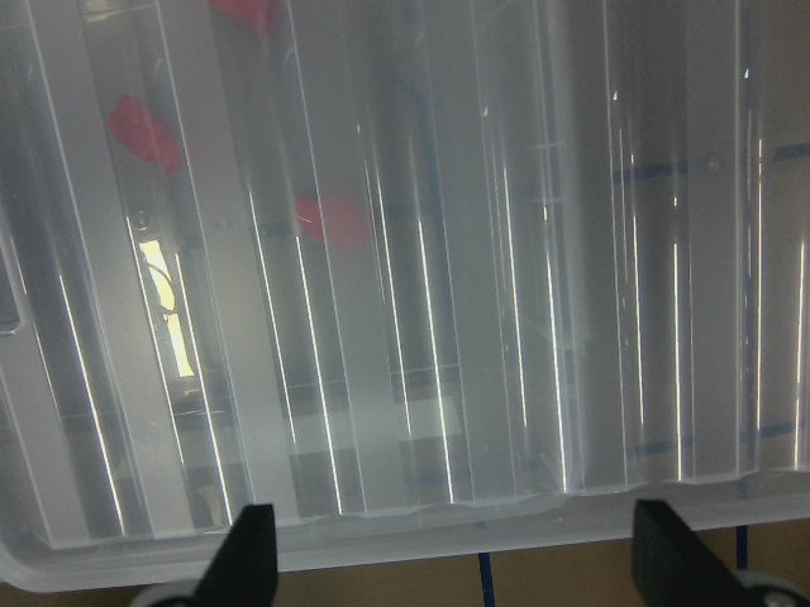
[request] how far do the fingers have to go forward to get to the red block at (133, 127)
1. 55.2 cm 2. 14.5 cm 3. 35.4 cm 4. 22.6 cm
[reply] 2.
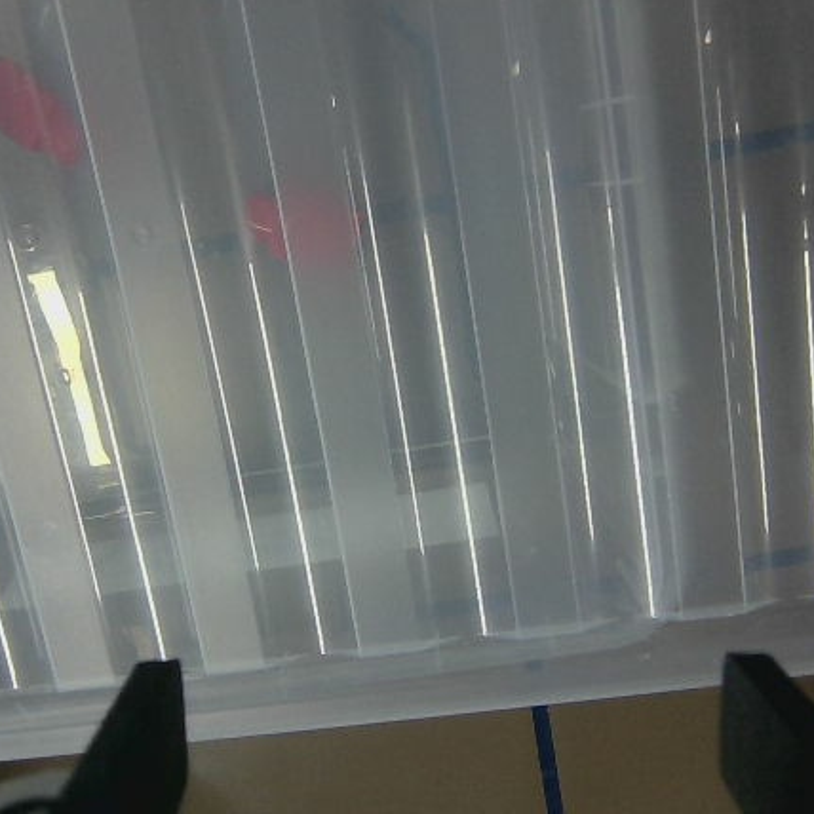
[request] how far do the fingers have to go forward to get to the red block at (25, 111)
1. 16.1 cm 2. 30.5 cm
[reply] 1.
